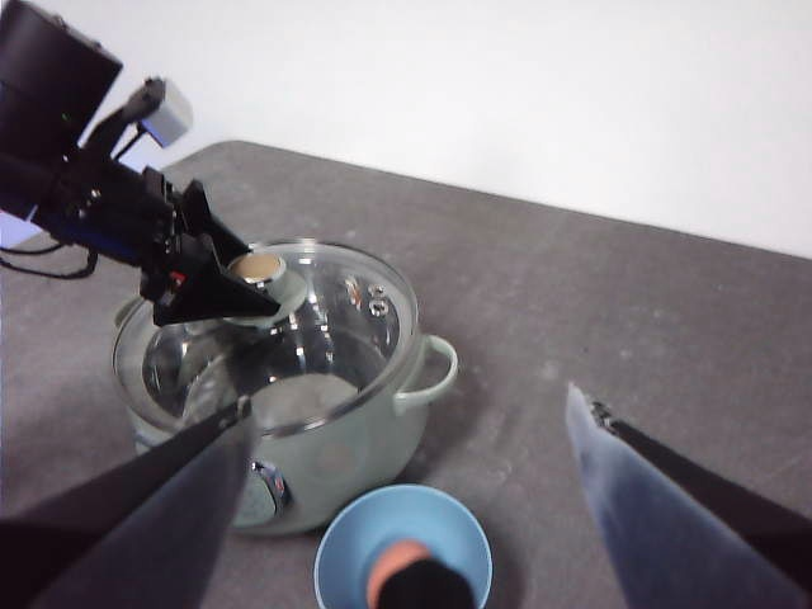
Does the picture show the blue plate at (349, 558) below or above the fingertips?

The blue plate at (349, 558) appears below the fingertips in the picture.

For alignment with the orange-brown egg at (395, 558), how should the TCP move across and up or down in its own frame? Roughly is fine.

Shift 1 cm left and 25 cm down.

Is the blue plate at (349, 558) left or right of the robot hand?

Left for the blue plate at (349, 558).

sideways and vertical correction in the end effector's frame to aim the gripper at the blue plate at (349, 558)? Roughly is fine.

Move the gripper 5 cm left and 25 cm down.

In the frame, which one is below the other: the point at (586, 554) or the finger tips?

The point at (586, 554) appears below the finger tips in the frame.

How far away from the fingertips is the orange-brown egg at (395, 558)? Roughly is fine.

Around 32 cm, I'd say.

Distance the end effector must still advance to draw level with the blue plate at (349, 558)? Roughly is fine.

21 cm or so.

